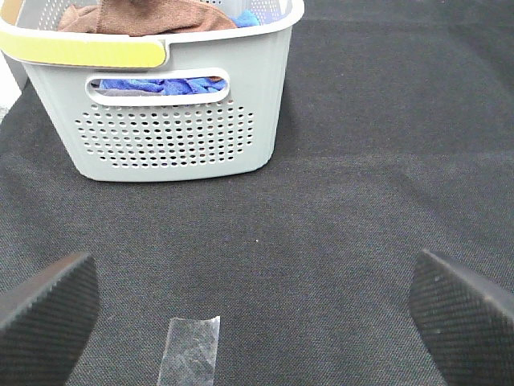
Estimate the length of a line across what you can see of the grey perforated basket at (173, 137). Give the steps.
Actual span ≈ 22.1 cm
Edges: (36, 90), (281, 90)
Apparent span = 281 − 36 = 245 px
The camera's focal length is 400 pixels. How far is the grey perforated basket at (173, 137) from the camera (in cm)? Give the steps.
Distance from the camera = focal length × actual span / apparent span = 400 × 22.1 / 245 = 36.1 cm
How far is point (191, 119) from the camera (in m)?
0.383
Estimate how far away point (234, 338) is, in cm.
35.0
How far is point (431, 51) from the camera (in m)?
0.657
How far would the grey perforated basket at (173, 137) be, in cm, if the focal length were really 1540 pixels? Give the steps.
Distance from the camera = focal length × actual span / apparent span = 1540 × 22.1 / 245 = 138.9 cm
